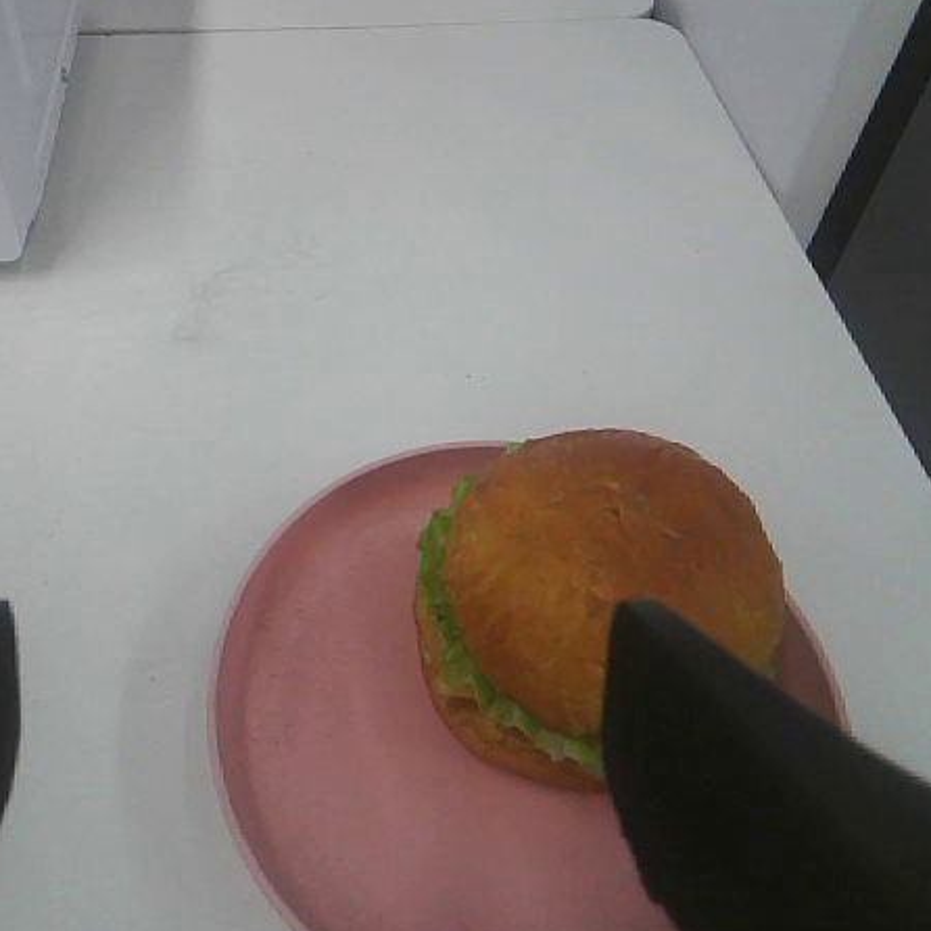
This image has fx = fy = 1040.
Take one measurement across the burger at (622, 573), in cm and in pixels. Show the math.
Physical span ≈ 11.7 cm
Edges: (433, 696), (746, 493)
Span in the image = √((746 − 433)² + (696 − 493)²) = 373 px
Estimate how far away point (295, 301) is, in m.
0.521
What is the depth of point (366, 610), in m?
0.395
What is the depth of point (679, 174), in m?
0.587
